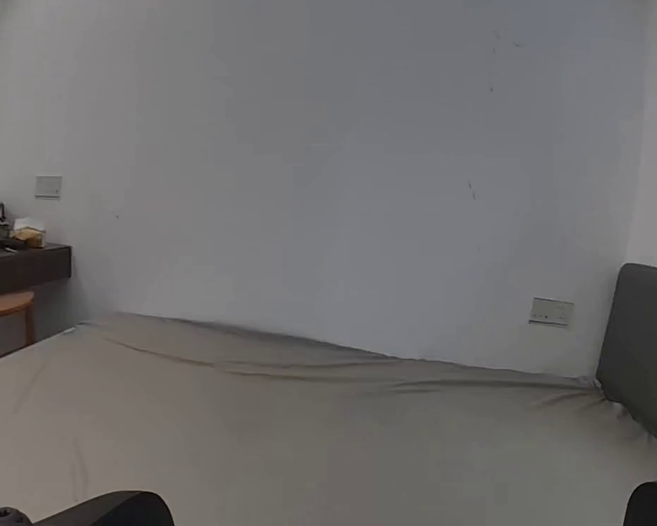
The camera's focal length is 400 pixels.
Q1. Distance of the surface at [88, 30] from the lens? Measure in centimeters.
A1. 148.9 cm from the camera.

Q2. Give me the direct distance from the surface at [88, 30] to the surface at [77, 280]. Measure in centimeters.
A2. Roughly 114.4 cm.

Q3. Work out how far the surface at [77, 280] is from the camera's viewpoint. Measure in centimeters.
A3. Approximately 159.7 cm.

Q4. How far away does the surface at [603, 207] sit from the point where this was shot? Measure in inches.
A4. Depth: 50.4 in.

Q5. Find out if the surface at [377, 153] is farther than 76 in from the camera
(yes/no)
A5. no

